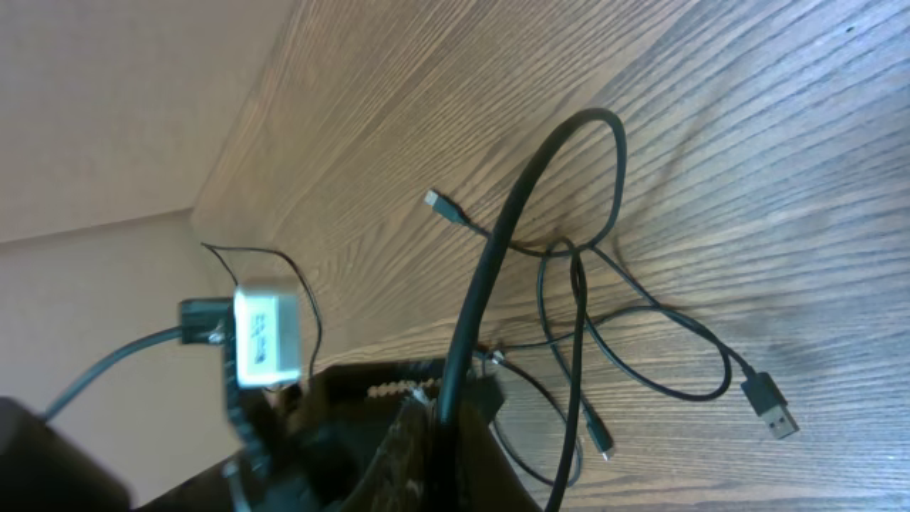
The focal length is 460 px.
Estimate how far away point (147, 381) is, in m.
0.879
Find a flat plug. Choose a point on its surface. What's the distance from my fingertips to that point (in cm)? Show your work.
Where the fingertips would meet: at (450, 423), depth ~ 9.5 cm
Flat plug: at (768, 403), depth ~ 25.5 cm
Forward = object depth - fingertip depth = 25.5 - 9.5 = 16.0 cm
Right of the fingertips ~ 17.7 cm
Down from the fingertips ~ 4.9 cm
Distance = sqrt(forward**2 + right**2 + down**2) = sqrt(16.0**2 + 17.7**2 + 4.9**2) = 24.4 cm
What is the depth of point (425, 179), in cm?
43.1
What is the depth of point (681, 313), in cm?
29.7
